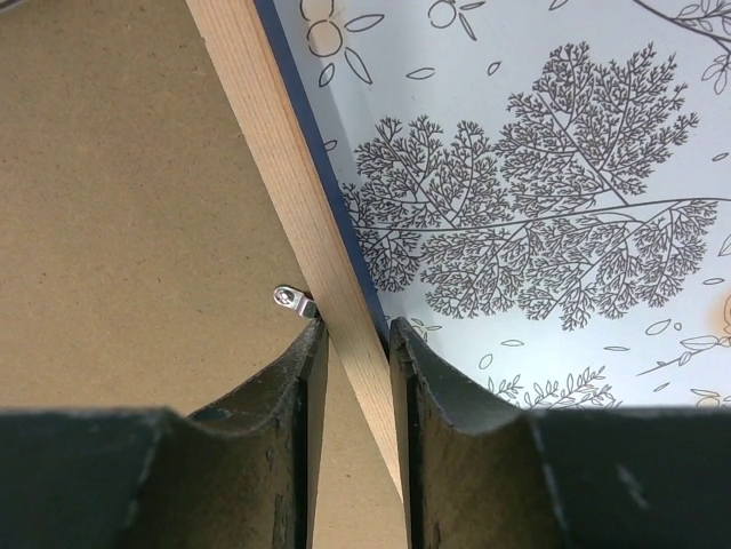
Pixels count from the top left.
Tell me the distance between the camera and the small metal clip. Round it. Spell it out.
Six inches.
By how much, and which way, is the small metal clip off to the side of the gripper? Round it. Spell it out.
Left one inch.
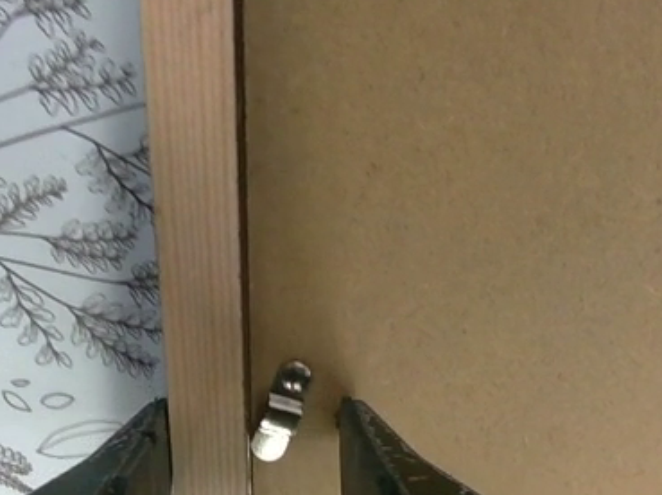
Tell me the distance between the camera and the metal turn clip. Round it. Spell it out.
Six inches.
